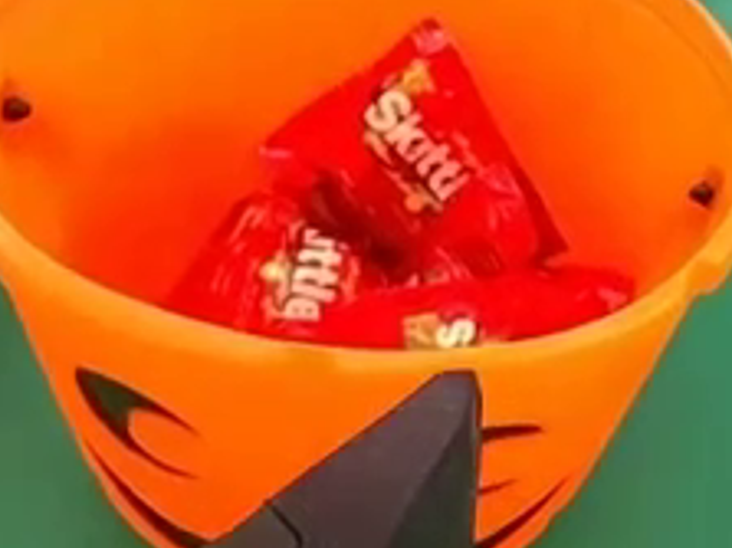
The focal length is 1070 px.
Which one's further back, pixel (162, 401) or the orange plastic bucket at (333, 231)?
The orange plastic bucket at (333, 231)

What distance separates the orange plastic bucket at (333, 231) from pixel (103, 77)?
82 millimeters

what is distance of pixel (635, 251) to the camera
278 millimeters

Pixel (323, 480) vs pixel (103, 77): is the first one farther from the camera?
No

From the camera, how far is pixel (155, 185)?
309 millimeters

Depth reading at pixel (21, 356)?
341 millimeters

Camera-to-pixel (234, 67) range?
307 millimeters

Give me the direct distance from pixel (635, 251) to pixel (155, 185).
135 millimeters

